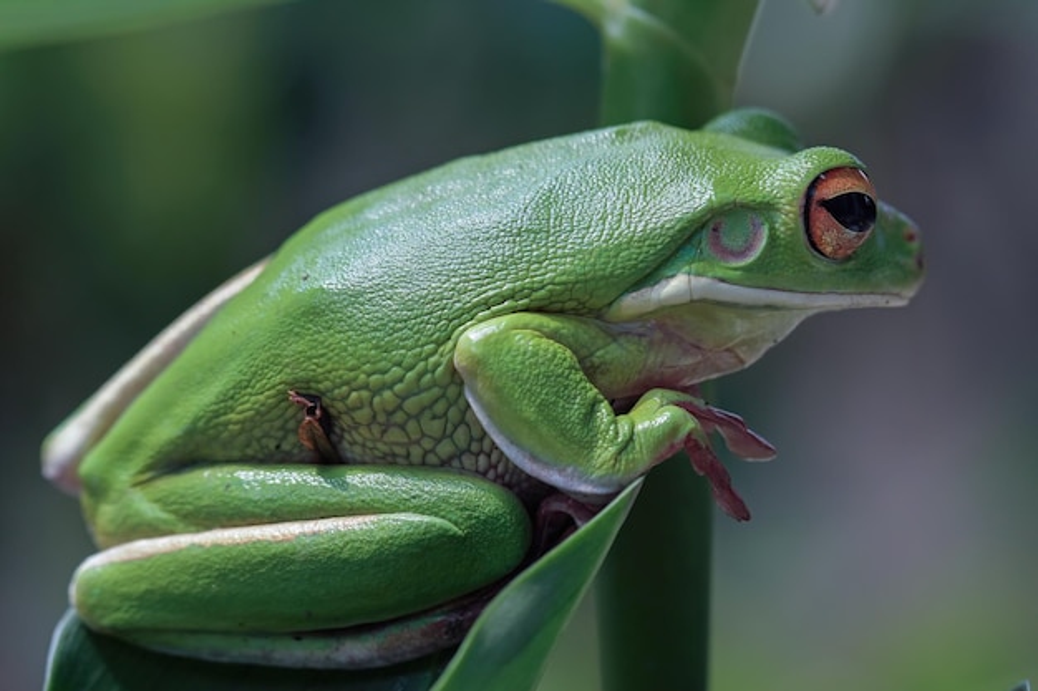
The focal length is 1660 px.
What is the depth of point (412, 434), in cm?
15.7
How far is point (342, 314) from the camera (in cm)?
15.6
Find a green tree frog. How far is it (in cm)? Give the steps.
Pixel: (455, 383)
Opposite edges: (77, 582), (859, 171)
Span in the image = √((859 − 77)² + (582 − 171)²) = 883 px
Real span ≈ 8.3 cm
Distance from the camera = focal length × real span / span in the image = 1660 × 8.3 / 883 = 15.6 cm
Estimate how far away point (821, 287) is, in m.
0.155
